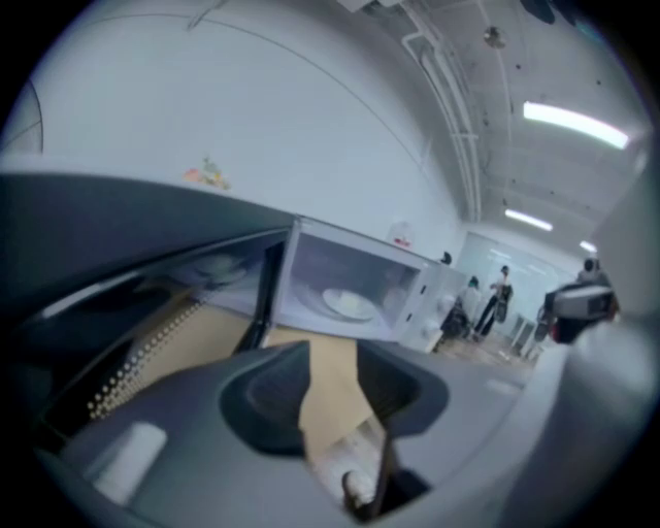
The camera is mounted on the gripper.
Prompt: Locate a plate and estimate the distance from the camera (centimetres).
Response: (350, 303), 41.5 cm

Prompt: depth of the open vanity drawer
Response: no open vanity drawer visible

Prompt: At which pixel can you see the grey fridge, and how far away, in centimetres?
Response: not found

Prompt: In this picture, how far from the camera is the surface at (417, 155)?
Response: 167.2 cm

